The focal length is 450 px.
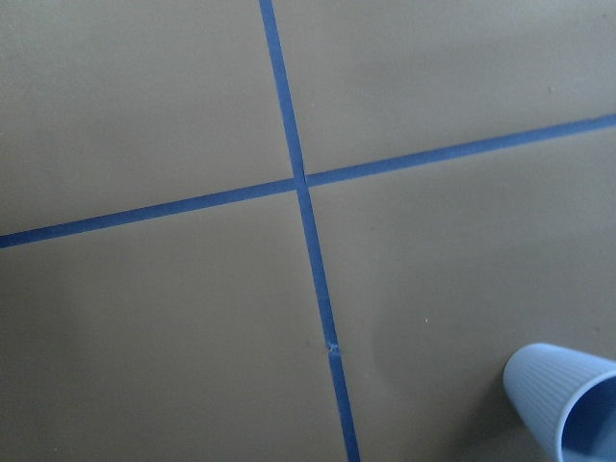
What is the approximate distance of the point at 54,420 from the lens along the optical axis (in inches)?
14.15

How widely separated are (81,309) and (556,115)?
1.332ft

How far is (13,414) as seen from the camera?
0.360m

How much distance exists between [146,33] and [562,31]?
32.6cm

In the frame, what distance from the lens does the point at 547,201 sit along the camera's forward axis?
0.350m

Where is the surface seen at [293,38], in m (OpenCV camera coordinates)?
(-0.012, -0.153, 0.352)

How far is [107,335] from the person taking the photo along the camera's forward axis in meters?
0.358

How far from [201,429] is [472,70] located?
1.165ft

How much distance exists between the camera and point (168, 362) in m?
0.357

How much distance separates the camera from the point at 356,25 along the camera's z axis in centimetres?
35.0

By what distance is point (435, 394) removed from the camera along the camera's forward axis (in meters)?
0.354

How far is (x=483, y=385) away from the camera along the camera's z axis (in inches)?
13.90

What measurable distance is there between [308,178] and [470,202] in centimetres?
12.8

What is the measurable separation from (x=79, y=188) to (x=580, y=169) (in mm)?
396

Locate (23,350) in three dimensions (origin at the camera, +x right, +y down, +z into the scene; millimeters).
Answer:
(-229, 94, 359)

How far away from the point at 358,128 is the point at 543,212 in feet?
0.521

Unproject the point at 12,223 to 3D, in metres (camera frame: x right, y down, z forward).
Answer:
(-0.238, -0.008, 0.358)

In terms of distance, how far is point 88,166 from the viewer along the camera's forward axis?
356 mm
